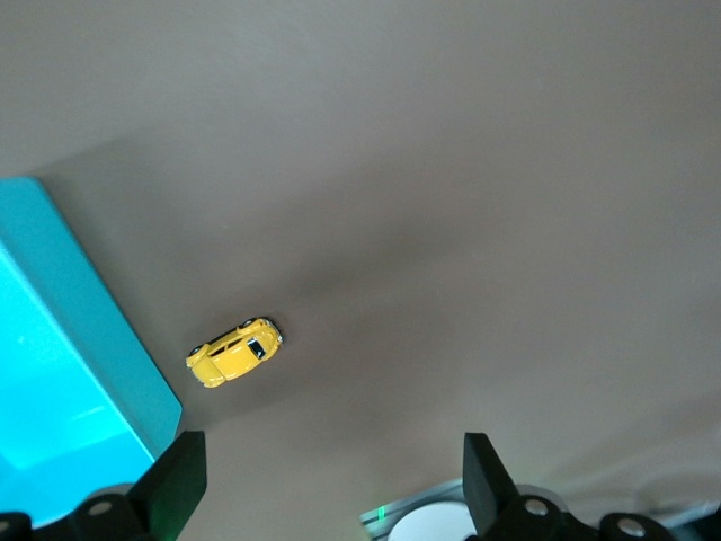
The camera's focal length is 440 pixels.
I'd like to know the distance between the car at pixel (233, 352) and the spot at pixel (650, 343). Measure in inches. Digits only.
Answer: 19.5
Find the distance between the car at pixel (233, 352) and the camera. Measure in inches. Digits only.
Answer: 17.4
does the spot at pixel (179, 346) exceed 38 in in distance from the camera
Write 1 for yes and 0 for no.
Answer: 0
